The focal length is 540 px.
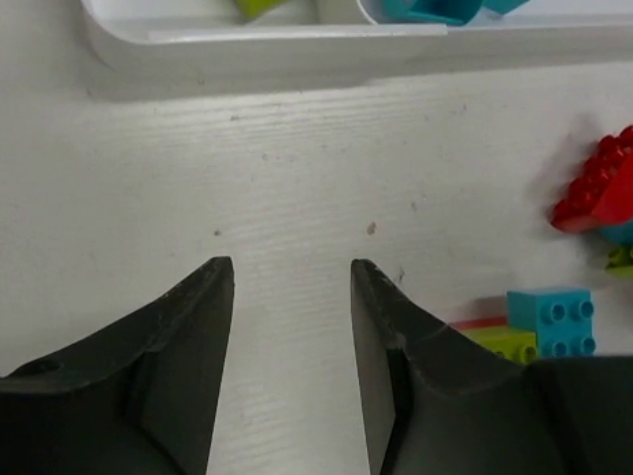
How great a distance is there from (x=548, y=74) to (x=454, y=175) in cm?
8.3

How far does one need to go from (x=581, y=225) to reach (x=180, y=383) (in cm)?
23.7

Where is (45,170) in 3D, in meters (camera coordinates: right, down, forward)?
(-0.101, -0.025, 0.199)

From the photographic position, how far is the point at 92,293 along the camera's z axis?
0.205 meters

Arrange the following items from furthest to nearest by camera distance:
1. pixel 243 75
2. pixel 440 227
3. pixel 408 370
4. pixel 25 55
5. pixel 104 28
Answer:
pixel 440 227 → pixel 243 75 → pixel 25 55 → pixel 104 28 → pixel 408 370

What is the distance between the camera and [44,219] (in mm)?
199

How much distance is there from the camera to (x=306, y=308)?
235 millimetres

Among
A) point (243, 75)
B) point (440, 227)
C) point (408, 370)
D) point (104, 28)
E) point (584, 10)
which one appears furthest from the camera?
point (584, 10)

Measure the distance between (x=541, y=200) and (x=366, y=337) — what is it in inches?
7.87

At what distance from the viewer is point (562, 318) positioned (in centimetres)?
23.1

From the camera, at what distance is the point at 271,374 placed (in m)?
0.230

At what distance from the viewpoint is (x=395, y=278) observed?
24.9 centimetres

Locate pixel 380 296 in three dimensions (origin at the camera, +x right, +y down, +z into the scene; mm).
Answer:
(13, 12, 113)

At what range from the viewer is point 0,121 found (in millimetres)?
194

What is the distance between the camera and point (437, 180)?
25.7cm

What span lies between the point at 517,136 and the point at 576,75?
55 mm

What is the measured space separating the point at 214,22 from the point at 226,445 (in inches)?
6.88

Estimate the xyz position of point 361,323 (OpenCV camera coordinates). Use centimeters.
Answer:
(1.0, 2.0, 12.5)

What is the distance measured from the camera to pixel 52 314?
0.201 metres

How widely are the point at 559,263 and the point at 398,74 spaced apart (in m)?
0.132

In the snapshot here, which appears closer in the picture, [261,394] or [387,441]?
[387,441]

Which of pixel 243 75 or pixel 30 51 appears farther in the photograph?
pixel 243 75
